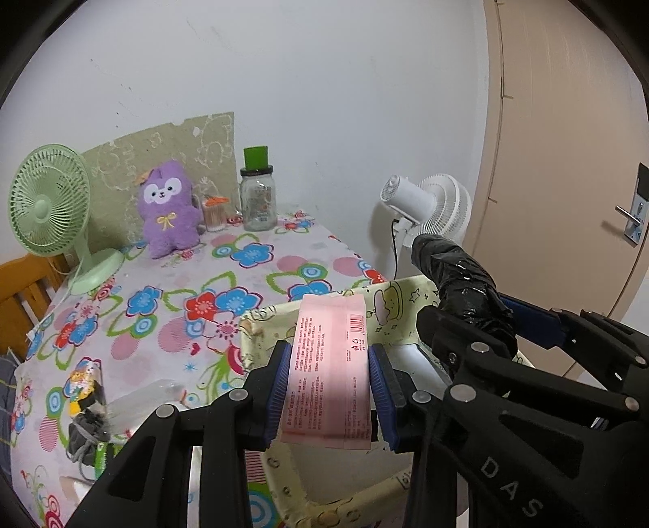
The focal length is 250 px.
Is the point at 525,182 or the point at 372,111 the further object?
the point at 525,182

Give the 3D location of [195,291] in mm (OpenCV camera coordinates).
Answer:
(-214, 12, 367)

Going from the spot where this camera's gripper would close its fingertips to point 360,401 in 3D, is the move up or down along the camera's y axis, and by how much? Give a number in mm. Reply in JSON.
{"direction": "down", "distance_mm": 18}

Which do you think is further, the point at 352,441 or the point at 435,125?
the point at 435,125

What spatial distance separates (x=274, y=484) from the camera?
8.9 centimetres

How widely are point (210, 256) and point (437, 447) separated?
1.603ft

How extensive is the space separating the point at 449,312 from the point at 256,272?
1.152 feet

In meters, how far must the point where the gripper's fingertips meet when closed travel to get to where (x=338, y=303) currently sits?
0.031

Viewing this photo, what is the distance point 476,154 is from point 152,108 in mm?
1250

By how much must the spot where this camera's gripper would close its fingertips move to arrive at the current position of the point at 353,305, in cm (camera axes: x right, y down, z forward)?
(1.6, -2.2, 1.9)

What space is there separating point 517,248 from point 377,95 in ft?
2.813

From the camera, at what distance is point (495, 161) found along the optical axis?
84.6 centimetres

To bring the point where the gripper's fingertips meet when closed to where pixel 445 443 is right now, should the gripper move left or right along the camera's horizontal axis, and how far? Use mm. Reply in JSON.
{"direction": "right", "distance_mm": 32}

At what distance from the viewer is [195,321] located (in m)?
0.312

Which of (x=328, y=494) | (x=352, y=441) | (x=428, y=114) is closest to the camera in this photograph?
(x=352, y=441)

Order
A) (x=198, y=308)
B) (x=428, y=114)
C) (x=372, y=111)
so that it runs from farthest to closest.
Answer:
(x=428, y=114)
(x=372, y=111)
(x=198, y=308)

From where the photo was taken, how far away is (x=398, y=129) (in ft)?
2.325

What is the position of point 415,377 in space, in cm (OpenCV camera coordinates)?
(9.4, 10.0, 24.5)

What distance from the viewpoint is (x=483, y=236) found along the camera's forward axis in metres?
1.045

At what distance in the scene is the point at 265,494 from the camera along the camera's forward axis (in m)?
0.149

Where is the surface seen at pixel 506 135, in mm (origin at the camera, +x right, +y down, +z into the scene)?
(784, -648, 734)

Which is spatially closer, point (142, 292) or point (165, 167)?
point (142, 292)

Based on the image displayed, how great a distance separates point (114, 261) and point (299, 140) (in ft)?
1.865

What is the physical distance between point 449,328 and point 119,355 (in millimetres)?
379

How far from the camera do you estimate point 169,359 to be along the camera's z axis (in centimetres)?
25.5

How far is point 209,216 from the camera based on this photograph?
1.736ft

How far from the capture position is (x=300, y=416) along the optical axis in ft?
0.327
